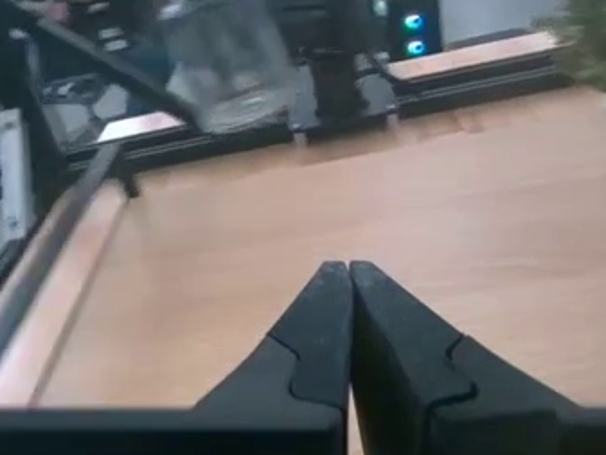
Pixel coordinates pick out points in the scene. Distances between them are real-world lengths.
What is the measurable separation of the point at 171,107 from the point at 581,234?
1.725 ft

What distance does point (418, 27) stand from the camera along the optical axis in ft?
8.559

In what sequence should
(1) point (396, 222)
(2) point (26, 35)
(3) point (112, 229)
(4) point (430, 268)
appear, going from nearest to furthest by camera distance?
1. (4) point (430, 268)
2. (1) point (396, 222)
3. (3) point (112, 229)
4. (2) point (26, 35)

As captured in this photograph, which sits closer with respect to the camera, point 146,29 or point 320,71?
point 146,29

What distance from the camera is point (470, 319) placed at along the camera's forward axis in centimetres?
19.0

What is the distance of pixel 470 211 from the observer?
0.784 feet

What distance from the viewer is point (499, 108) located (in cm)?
62.0

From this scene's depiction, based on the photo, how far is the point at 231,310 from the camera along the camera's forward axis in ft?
0.713

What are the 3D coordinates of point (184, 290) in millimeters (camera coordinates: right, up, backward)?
(-47, -25, -232)

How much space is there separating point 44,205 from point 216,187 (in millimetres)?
441

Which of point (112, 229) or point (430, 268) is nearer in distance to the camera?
point (430, 268)

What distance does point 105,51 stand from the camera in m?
0.622

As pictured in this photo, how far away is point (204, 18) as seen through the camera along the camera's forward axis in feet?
1.094

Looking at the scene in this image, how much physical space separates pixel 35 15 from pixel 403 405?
65.5cm

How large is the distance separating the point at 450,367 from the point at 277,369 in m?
0.020

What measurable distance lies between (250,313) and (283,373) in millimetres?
150

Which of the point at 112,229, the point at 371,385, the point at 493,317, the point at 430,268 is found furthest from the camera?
the point at 112,229

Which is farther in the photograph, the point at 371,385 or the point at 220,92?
the point at 220,92

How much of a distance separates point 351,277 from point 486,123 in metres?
0.549

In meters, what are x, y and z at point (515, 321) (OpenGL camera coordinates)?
(0.067, -0.029, -0.185)

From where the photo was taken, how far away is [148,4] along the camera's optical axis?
0.350 m

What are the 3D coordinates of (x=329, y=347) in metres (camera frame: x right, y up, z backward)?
(0.003, -0.015, -0.072)

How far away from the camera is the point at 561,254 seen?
20.7 centimetres
